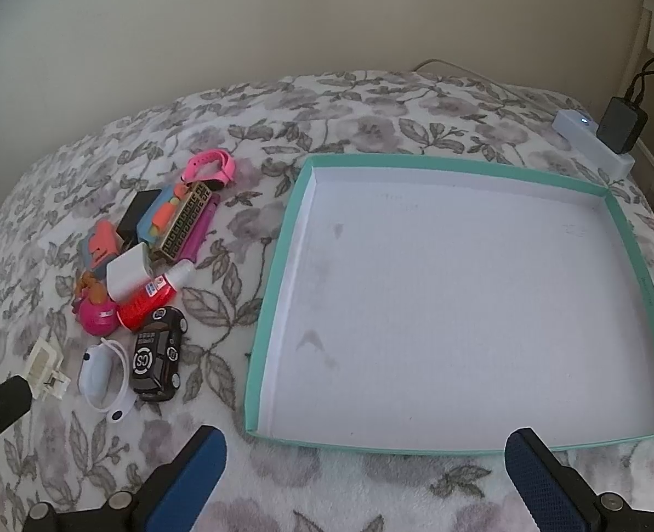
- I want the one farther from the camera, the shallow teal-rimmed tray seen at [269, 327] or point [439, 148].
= point [439, 148]
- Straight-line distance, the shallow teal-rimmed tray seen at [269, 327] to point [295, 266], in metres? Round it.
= 0.06
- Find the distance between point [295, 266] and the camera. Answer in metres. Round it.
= 0.26
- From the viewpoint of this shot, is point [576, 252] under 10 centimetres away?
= Nope.
